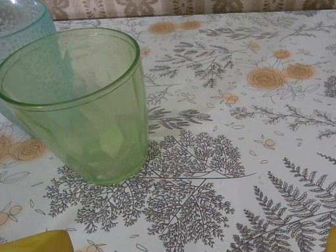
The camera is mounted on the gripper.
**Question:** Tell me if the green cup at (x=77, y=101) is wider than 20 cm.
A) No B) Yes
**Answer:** A

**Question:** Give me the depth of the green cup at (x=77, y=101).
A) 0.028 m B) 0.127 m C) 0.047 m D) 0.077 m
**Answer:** B

